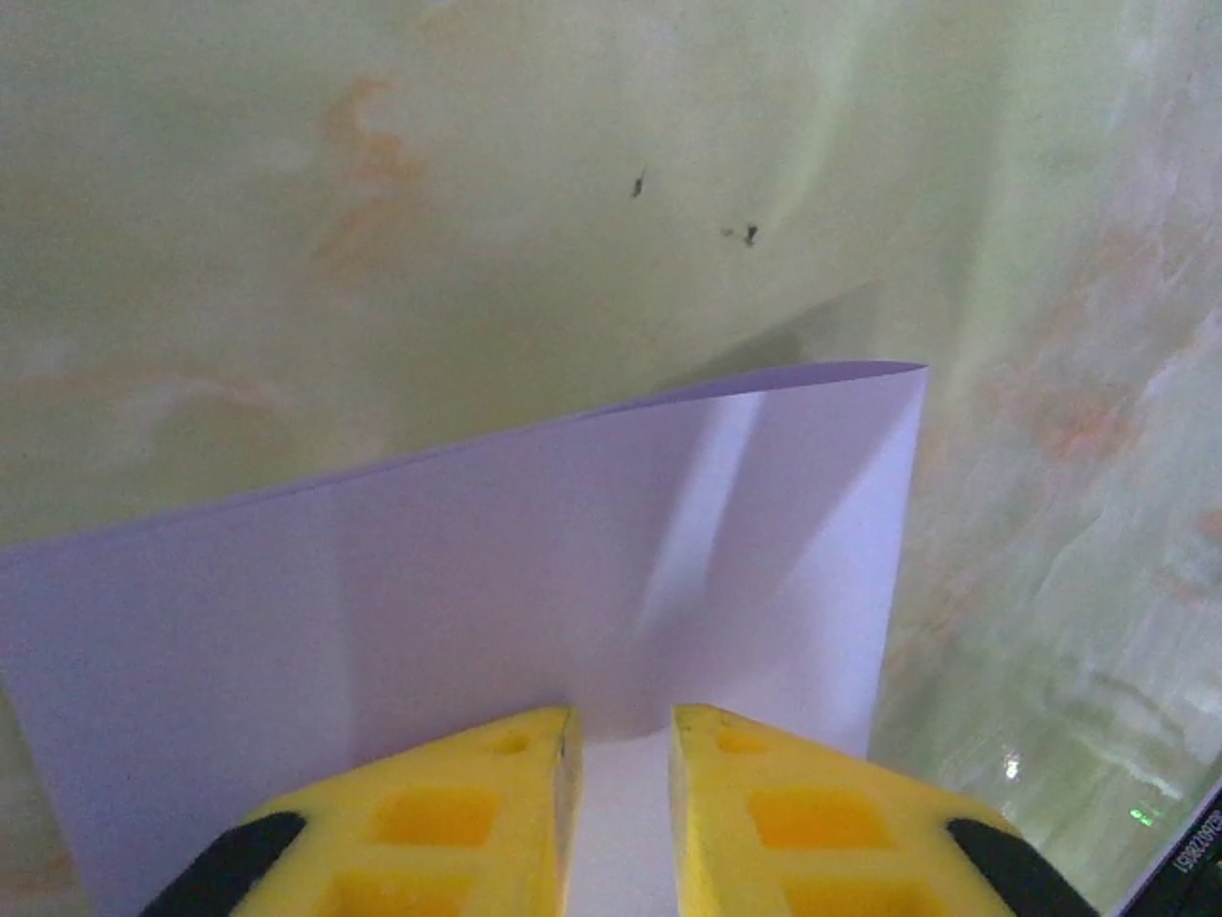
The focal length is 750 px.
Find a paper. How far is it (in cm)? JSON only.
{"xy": [625, 562], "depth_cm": 8.6}
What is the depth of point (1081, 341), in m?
0.140
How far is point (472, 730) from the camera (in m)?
0.081
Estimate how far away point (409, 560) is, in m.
0.072
